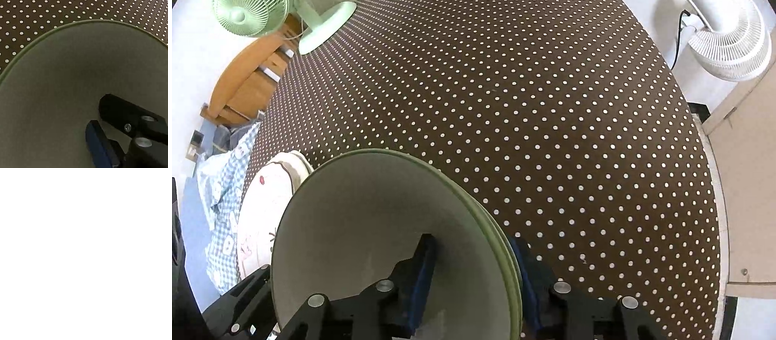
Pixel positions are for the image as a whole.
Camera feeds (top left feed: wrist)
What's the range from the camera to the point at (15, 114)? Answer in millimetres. It's about 71 millimetres away.
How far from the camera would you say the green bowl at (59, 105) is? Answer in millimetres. About 104 millimetres.
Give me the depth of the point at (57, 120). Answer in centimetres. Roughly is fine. That's 10 centimetres.
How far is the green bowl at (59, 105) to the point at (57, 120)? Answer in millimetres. My estimate is 9 millimetres.
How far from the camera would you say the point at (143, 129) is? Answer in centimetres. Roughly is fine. That's 8 centimetres.
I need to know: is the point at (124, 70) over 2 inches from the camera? yes
